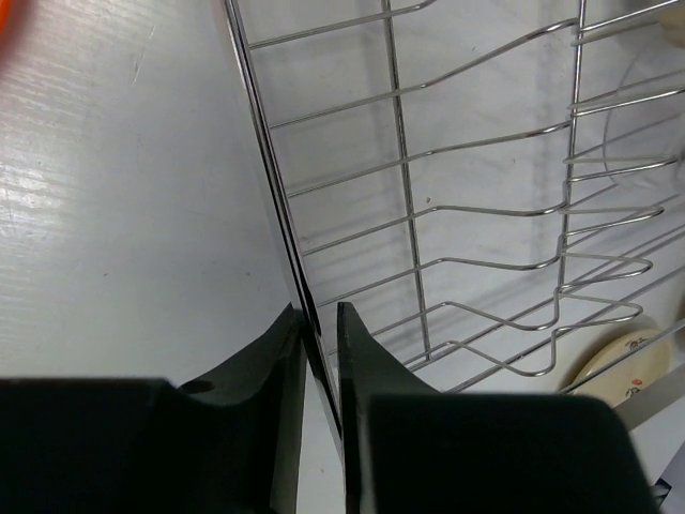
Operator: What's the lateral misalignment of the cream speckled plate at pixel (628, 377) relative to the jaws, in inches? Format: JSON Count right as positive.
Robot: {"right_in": 11.7}
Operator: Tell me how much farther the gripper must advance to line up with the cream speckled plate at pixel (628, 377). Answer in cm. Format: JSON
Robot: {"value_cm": 9.9}
